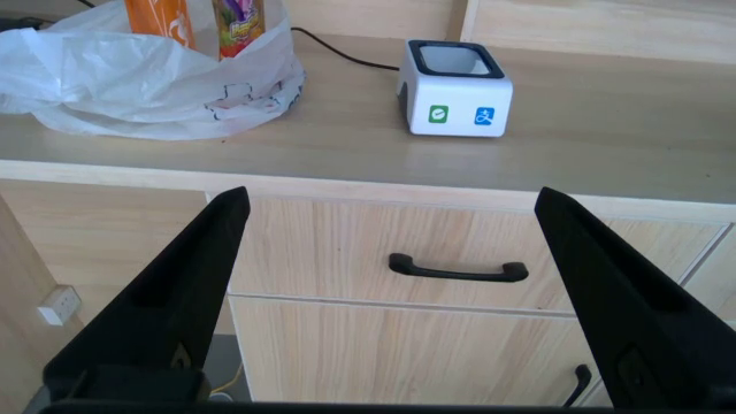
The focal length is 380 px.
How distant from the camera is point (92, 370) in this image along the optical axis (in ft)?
0.21

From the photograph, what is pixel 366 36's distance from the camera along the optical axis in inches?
27.50

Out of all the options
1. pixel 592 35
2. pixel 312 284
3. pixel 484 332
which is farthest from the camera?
pixel 592 35

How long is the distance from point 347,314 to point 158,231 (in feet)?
2.47

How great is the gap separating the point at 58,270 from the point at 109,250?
206 millimetres

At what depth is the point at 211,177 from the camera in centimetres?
30.4

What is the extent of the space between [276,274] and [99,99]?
0.21 metres

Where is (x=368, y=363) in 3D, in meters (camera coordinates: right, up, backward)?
(-0.002, -0.181, -0.472)

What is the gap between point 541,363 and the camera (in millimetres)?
461

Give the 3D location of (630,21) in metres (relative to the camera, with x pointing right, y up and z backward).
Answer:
(0.474, 0.362, -0.684)

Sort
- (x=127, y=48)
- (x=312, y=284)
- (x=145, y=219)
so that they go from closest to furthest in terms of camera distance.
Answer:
(x=127, y=48), (x=312, y=284), (x=145, y=219)

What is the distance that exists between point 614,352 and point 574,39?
786 millimetres

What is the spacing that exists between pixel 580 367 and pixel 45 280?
1299 millimetres

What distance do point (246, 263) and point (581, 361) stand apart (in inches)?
15.95

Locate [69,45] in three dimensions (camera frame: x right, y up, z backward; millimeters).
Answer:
(-194, 112, -240)

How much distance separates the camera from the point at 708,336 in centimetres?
7.5

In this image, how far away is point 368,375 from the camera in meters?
0.49

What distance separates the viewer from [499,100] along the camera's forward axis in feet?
1.19

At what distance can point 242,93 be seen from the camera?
0.35 m

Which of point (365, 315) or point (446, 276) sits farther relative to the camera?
point (365, 315)

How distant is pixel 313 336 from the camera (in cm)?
44.0

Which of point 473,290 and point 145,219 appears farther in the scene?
point 145,219

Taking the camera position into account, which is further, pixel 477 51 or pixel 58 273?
pixel 58 273
